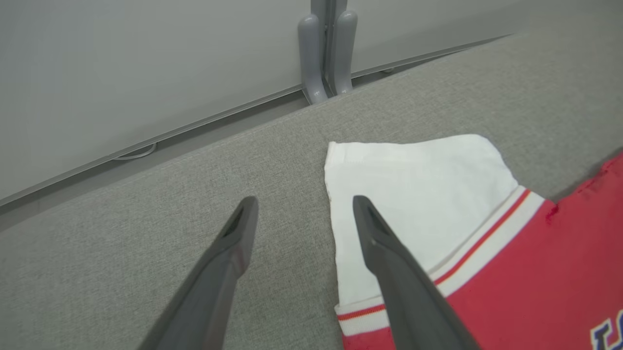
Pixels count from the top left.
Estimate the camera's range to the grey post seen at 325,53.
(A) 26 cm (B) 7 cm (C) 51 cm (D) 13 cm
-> C
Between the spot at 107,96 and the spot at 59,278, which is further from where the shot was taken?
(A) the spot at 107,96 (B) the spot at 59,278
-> A
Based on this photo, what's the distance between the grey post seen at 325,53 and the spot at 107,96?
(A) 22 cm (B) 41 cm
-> B
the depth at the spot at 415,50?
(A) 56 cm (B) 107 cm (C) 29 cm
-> A
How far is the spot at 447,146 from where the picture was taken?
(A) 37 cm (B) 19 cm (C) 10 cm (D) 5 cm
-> B
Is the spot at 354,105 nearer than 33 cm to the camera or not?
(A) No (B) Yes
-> B
